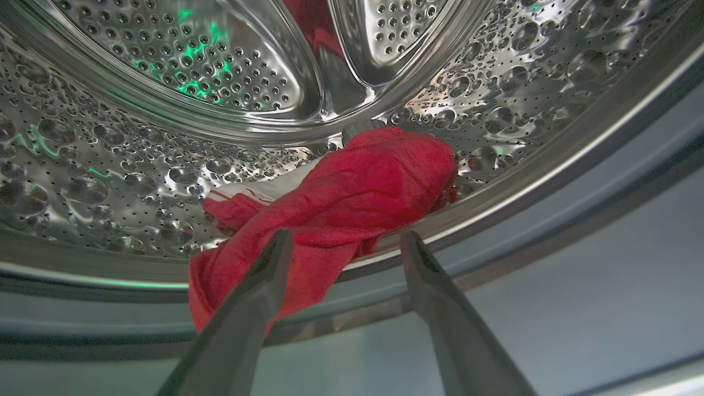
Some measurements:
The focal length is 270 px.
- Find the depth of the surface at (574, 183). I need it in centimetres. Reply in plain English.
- The surface at (574, 183) has a depth from the camera of 10.7 cm.
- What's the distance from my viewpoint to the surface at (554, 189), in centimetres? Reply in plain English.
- The distance between the lens and the surface at (554, 189) is 11.1 cm.
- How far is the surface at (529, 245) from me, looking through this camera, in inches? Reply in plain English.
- Seen from the camera, the surface at (529, 245) lies at a depth of 4.4 in.
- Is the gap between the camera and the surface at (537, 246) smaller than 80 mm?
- No.
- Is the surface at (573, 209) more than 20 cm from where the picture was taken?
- No.
